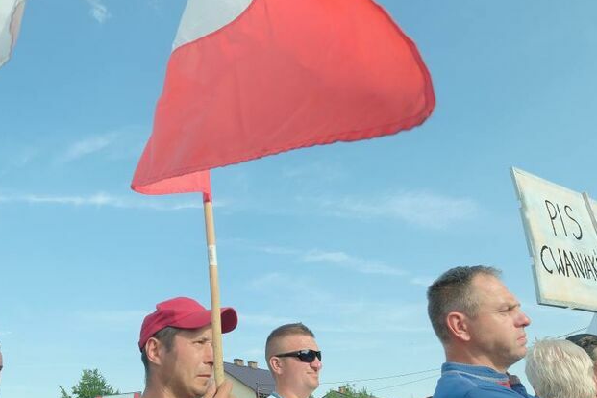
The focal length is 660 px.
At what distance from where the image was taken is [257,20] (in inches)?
97.8

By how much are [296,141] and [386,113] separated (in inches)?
13.6

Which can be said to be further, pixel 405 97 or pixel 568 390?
pixel 568 390

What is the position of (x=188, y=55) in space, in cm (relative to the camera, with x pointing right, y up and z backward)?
(-43, 55, -252)

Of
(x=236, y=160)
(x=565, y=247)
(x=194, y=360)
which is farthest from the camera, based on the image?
(x=565, y=247)

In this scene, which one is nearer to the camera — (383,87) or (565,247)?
(383,87)

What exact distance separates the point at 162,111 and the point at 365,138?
2.44 ft

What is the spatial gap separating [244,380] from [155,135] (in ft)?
157

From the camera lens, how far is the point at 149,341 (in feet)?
9.43

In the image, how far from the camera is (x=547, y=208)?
6.18 meters

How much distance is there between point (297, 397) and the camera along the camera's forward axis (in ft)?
12.3

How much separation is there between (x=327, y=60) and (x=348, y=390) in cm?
6212

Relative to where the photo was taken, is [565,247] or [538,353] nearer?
[538,353]

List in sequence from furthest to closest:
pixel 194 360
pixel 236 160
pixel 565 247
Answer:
pixel 565 247 > pixel 194 360 > pixel 236 160

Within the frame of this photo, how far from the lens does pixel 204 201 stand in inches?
102

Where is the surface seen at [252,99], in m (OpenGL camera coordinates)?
(-0.17, 0.35, -2.36)

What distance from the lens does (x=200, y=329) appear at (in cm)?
285

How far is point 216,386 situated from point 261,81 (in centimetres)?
109

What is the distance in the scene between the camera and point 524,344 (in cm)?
290

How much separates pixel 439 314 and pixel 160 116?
4.80ft

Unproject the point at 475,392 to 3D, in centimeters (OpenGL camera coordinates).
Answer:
(62, -69, -242)

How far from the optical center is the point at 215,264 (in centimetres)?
227

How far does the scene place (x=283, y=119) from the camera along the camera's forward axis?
2.31 m
